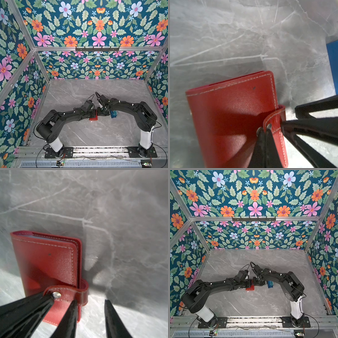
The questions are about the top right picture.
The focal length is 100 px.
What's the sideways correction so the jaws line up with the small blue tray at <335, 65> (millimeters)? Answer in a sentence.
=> The left/right gap between the gripper fingers and the small blue tray at <335, 65> measures 111 millimeters right.
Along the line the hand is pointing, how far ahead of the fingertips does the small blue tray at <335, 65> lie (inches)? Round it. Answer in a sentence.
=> The forward distance from the fingertips along the gripper's axis to the small blue tray at <335, 65> is 4 inches.
